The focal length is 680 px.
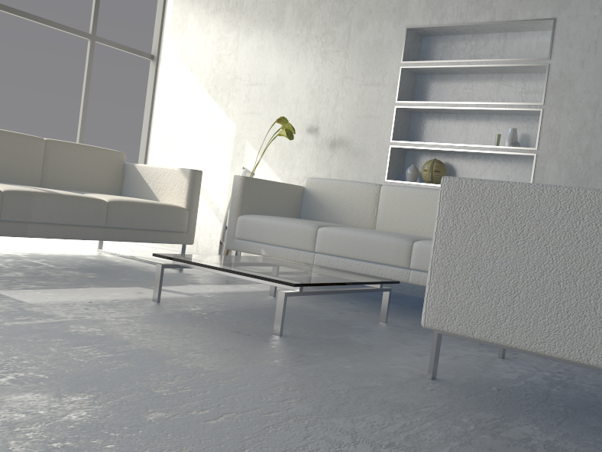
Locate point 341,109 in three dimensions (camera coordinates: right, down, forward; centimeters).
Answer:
(27, -78, 456)

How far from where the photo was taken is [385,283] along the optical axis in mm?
2845

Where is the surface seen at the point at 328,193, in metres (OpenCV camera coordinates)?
(0.18, -0.21, 4.30)

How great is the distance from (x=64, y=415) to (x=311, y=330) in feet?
4.37

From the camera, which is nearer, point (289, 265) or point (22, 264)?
point (289, 265)

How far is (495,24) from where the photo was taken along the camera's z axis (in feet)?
13.2

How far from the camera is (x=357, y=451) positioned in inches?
51.3

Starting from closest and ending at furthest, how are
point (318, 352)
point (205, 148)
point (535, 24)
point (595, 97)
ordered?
1. point (318, 352)
2. point (595, 97)
3. point (535, 24)
4. point (205, 148)

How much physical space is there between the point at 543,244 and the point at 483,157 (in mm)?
2526

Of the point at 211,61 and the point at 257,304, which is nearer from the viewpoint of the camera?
the point at 257,304

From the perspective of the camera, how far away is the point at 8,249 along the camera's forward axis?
3854mm

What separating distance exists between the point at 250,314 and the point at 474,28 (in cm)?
247

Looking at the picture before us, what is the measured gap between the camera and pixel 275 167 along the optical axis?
487cm

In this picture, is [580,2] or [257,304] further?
[580,2]

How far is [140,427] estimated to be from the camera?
128 centimetres

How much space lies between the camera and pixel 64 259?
3.73m

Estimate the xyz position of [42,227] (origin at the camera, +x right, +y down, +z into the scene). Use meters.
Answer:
(-1.21, 0.01, 3.18)

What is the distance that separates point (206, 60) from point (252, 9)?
554 millimetres

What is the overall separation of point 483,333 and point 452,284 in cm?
16

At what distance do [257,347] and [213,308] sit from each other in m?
0.67

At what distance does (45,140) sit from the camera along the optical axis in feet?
12.5

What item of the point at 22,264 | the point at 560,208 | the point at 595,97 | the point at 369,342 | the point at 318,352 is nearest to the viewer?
the point at 560,208

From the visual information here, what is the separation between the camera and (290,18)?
15.9ft
